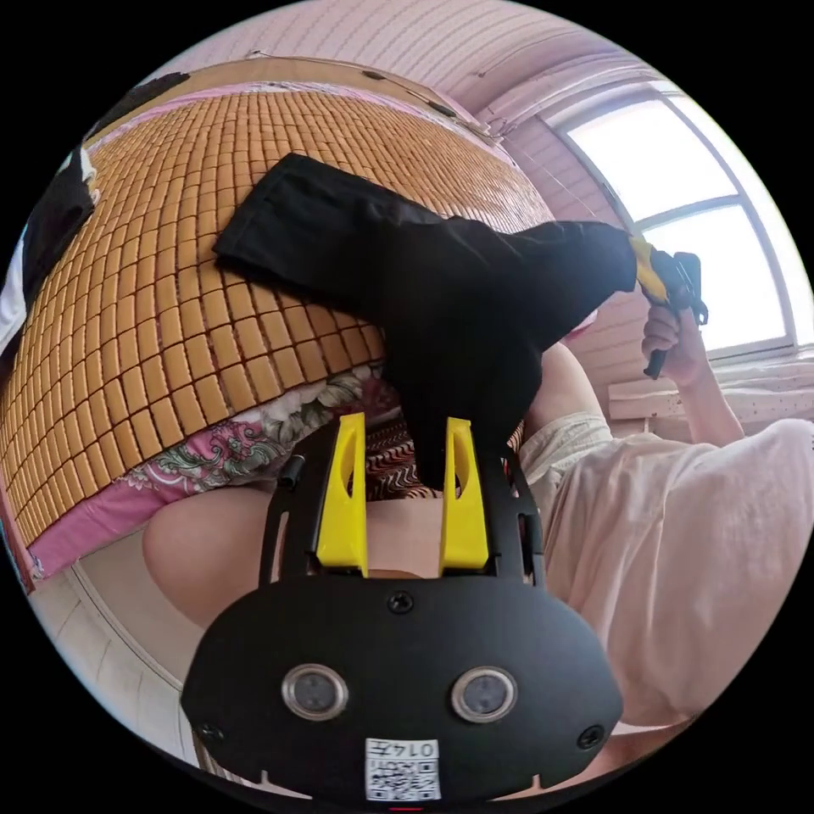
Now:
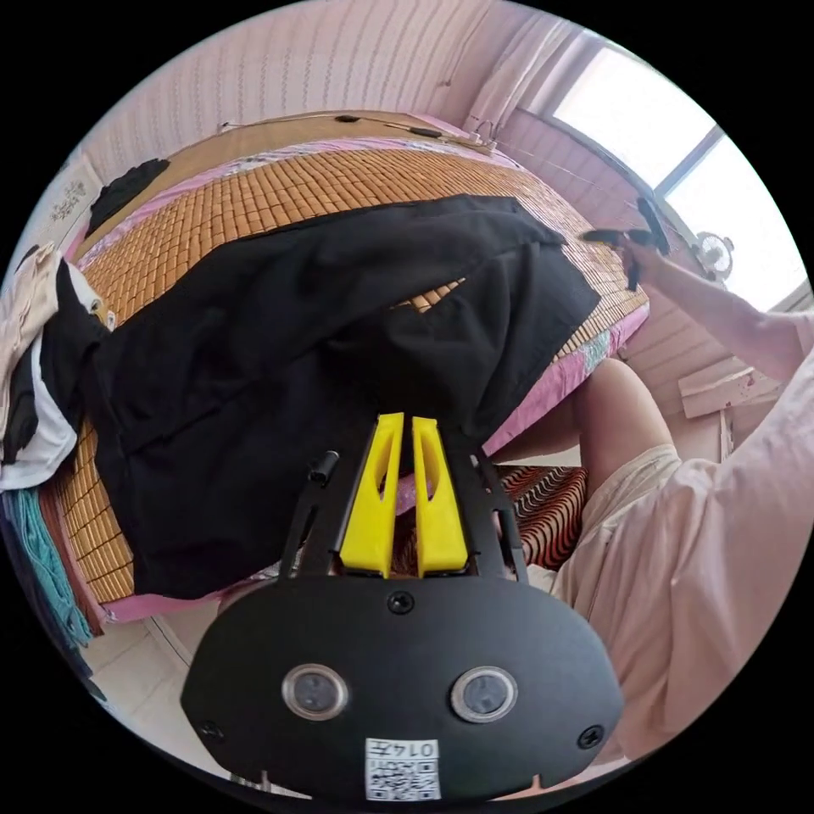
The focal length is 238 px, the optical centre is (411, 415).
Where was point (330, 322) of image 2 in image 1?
[328, 225]
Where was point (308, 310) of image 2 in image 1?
[309, 211]
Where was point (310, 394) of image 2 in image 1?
[296, 279]
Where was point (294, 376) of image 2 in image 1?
[284, 260]
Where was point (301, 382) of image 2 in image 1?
[289, 267]
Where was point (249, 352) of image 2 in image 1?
[243, 230]
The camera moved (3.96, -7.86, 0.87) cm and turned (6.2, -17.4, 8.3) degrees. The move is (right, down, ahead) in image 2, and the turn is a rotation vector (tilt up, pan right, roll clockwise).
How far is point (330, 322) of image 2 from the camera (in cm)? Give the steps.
Same point in image 1: (328, 225)
Lens distortion: too large to triangulate
Depth ≈ 25.6 cm
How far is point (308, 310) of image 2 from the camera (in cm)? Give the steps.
Same point in image 1: (309, 211)
Lens distortion: too large to triangulate
Depth ≈ 25.3 cm
